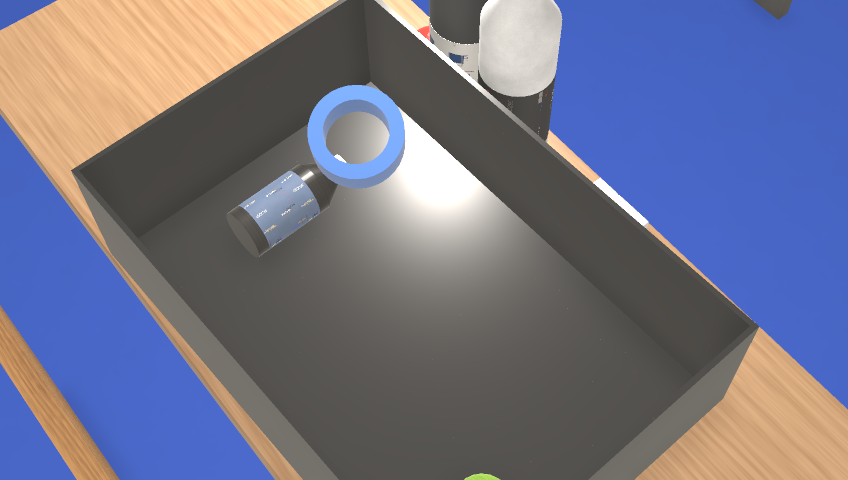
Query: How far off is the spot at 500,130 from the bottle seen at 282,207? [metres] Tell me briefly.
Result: Roughly 0.3 meters in a straight line.
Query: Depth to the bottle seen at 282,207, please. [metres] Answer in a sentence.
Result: Its depth is about 1.3 meters.
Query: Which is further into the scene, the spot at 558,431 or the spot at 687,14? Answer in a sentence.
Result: The spot at 687,14 is further.
